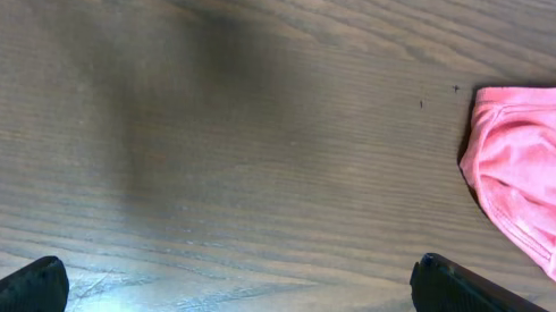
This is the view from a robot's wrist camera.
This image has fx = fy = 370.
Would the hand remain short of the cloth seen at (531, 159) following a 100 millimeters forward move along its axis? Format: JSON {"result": true}
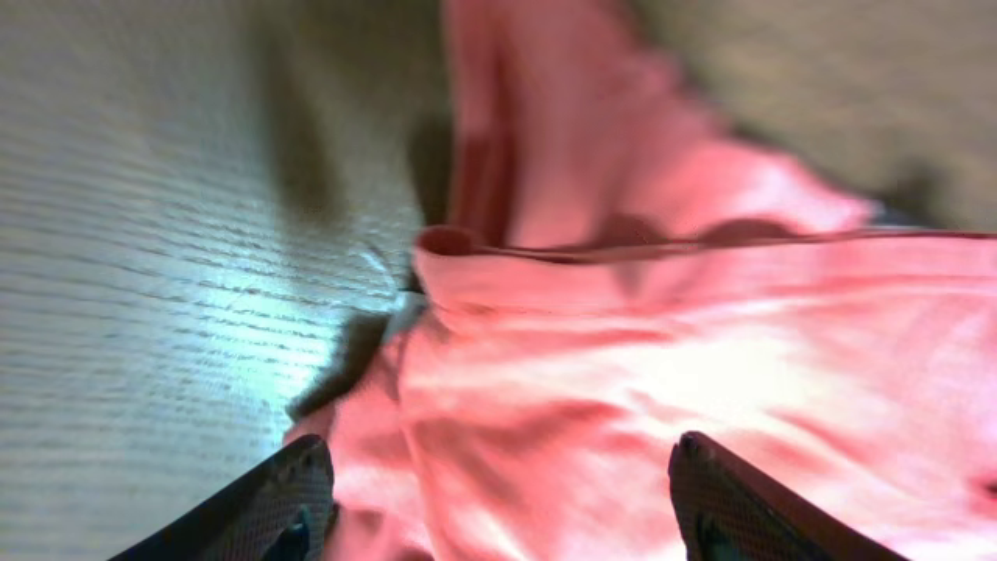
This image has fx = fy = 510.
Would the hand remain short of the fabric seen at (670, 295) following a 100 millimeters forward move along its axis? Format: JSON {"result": false}
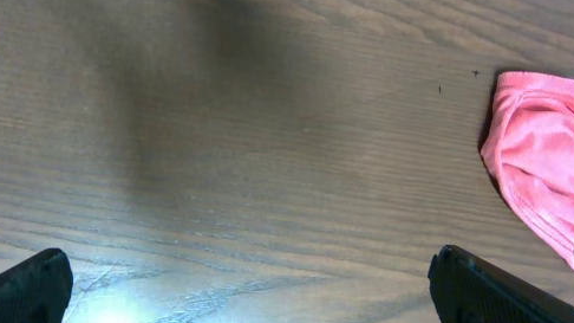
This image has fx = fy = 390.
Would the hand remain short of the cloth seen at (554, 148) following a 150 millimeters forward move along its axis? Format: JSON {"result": true}
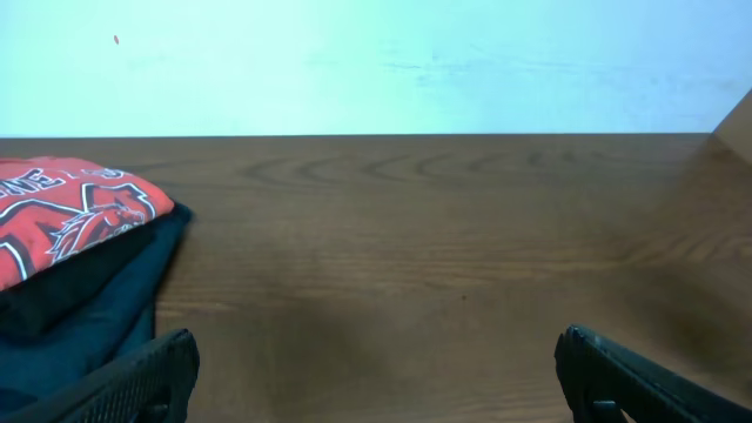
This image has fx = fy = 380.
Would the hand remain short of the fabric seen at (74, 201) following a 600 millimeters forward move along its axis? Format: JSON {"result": false}
